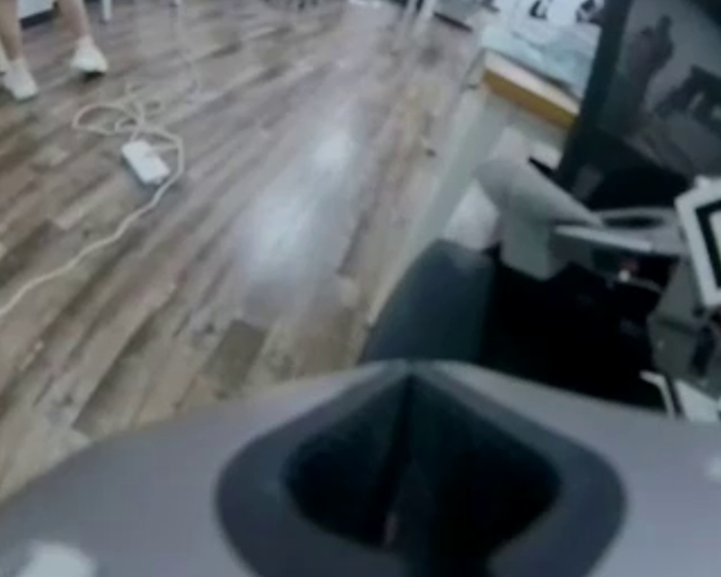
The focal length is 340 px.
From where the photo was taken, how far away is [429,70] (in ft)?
8.079

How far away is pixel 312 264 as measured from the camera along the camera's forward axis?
1.049 m

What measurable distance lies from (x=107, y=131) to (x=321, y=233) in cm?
96.7

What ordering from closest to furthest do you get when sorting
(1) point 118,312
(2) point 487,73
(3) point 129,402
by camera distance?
(2) point 487,73 → (3) point 129,402 → (1) point 118,312

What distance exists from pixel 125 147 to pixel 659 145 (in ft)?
4.931

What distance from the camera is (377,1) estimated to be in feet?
13.518

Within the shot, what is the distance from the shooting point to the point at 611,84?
0.287m

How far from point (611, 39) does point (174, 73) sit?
6.363 ft

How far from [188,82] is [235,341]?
4.592ft

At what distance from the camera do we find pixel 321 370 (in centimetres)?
87.5

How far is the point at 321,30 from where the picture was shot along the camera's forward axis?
2432 millimetres

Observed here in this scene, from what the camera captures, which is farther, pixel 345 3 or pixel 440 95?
pixel 345 3

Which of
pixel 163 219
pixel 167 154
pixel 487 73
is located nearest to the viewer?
pixel 487 73

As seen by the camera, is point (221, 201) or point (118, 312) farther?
point (221, 201)

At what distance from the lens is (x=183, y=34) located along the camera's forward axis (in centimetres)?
173.3

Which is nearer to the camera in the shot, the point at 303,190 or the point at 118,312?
the point at 118,312

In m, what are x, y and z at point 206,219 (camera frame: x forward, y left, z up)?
(1.034, 0.494, 0.200)

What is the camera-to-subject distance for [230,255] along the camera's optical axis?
0.990 metres

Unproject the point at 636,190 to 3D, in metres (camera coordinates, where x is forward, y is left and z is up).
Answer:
(0.338, -0.355, 0.109)

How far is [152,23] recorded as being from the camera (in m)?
1.725

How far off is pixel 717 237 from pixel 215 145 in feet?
4.773

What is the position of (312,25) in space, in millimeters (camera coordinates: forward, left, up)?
(2449, 513, 2309)

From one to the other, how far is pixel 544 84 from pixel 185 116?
144.2 cm
